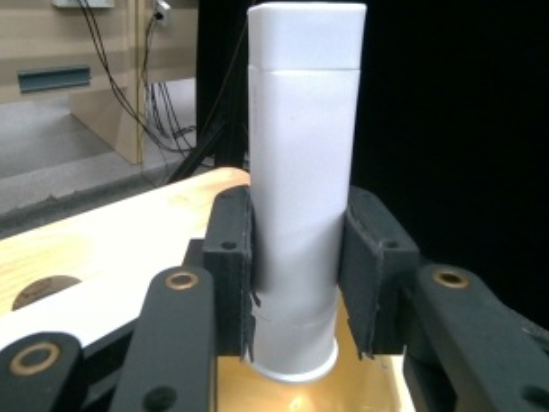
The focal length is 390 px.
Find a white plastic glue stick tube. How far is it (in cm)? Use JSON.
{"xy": [306, 35], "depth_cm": 7.6}
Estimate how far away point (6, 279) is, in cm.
28.6
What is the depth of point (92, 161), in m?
1.543
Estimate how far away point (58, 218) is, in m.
1.233
